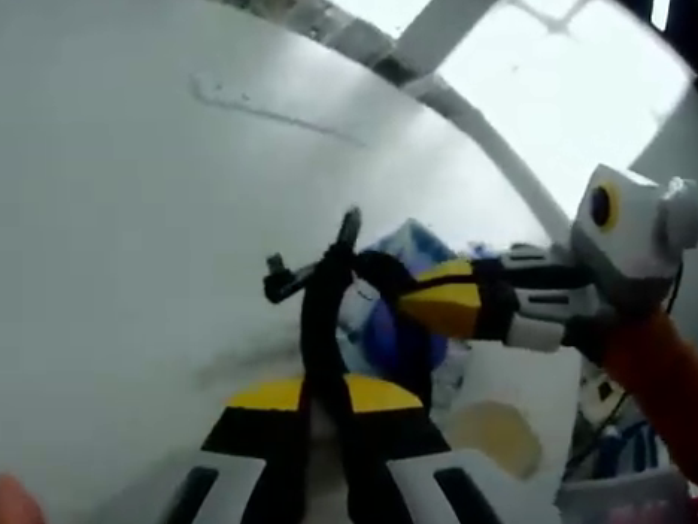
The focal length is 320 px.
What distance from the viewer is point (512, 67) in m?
2.049

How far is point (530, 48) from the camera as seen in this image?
189.9 cm

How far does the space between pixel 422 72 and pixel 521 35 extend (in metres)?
1.050

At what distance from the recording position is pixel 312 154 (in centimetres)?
33.1

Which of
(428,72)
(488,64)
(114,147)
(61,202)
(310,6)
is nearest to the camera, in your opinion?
(61,202)

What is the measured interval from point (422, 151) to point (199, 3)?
63.8 centimetres

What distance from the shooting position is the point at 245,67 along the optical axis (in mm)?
376

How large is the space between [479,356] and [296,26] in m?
2.680

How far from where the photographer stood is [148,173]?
17.5 cm

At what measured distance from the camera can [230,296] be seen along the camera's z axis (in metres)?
0.170

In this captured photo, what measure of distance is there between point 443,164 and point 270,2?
2.712 meters

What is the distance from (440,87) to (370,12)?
2.500 meters

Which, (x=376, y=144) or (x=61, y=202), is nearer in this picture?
(x=61, y=202)

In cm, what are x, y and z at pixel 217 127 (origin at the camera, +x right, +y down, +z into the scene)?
(-11.9, -12.2, 25.2)

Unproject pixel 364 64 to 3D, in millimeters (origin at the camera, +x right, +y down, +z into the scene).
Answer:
(155, -1554, 2169)

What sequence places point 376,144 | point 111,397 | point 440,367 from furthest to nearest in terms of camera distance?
point 376,144 → point 440,367 → point 111,397

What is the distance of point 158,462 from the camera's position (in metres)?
0.095

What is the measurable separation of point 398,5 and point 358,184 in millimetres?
3556

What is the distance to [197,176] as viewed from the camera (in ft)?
0.671

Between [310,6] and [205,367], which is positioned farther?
[310,6]

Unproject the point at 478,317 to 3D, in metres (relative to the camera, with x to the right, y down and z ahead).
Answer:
(0.068, 0.029, 0.156)

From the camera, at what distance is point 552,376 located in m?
0.418

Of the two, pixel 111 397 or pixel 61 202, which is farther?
pixel 61 202
